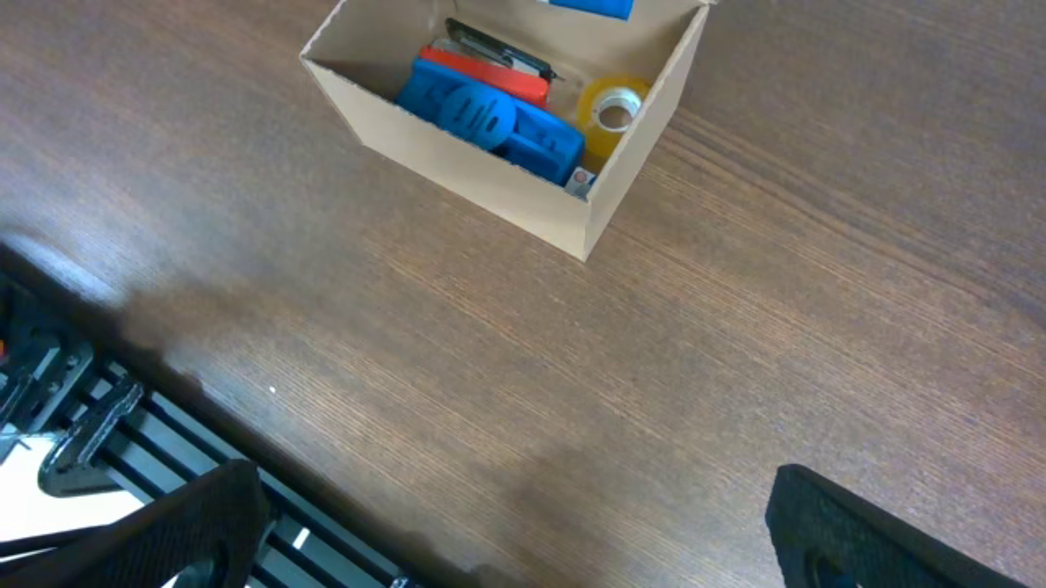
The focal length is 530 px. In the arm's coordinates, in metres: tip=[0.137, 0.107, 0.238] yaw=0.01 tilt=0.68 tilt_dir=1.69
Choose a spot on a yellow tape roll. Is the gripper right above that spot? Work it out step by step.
Yellow tape roll: at (612, 97)
Going straight down, the gripper lands at: (554, 442)
Offset right in the image: about 0.043 m
Offset up in the image: about 0.236 m
Image right, in the arm's axes = (cos(yaw), sin(yaw)) = (cos(0.01), sin(0.01)) = (1.000, 0.010)
Image up, in the arm's axes = (-sin(yaw), cos(yaw)) = (-0.010, 1.000)
Move = offset right * image right + offset up * image up = 0.043 * (1.000, 0.010) + 0.236 * (-0.010, 1.000) = (0.041, 0.236) m
Goal = tip + move = (0.137, 0.107) + (0.041, 0.236) = (0.178, 0.343) m
Distance to move = sqrt(0.041^2 + 0.236^2) = 0.240 m
Lined up (within 0.02 m)? 0.240 >= 0.02, so no
